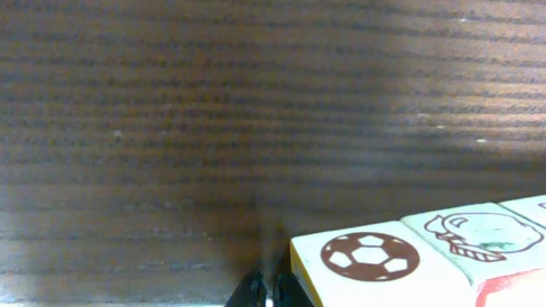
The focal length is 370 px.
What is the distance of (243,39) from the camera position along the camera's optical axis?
80 millimetres

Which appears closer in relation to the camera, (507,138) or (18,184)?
(18,184)

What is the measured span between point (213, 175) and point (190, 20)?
0.113 ft

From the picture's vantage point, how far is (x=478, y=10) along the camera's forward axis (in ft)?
0.29

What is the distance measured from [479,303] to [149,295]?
0.08 meters

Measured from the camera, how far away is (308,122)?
87mm

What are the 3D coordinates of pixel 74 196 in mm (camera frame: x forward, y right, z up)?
(81, -45, -10)

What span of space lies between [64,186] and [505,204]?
115 mm

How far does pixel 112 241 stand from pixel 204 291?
26mm

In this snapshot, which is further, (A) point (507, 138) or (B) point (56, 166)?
(A) point (507, 138)

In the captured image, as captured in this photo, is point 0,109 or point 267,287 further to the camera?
point 267,287

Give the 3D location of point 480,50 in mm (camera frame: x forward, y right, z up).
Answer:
(92, 52, 26)

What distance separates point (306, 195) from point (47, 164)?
0.06m

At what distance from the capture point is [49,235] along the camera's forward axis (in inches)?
3.24

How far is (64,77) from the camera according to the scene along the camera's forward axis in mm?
75

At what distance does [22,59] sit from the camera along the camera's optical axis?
73 millimetres

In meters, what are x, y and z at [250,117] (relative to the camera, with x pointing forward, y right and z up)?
(0.084, -0.005, 0.008)

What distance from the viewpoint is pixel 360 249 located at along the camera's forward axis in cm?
8.7

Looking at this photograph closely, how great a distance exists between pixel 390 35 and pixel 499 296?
0.204 ft

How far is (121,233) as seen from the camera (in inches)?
3.36

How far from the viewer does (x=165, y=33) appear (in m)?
0.08
